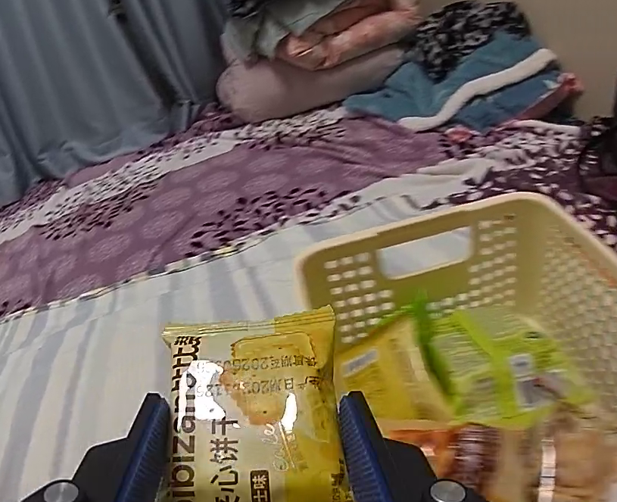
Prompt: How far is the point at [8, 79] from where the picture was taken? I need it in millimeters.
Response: 1230 mm

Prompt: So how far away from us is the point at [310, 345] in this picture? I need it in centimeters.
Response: 13.2 cm

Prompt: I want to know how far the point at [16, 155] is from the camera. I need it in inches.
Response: 52.5 in

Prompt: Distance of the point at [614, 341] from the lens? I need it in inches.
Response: 9.5 in

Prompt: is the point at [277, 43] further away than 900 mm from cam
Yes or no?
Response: yes

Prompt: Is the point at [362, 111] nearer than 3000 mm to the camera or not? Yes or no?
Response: yes

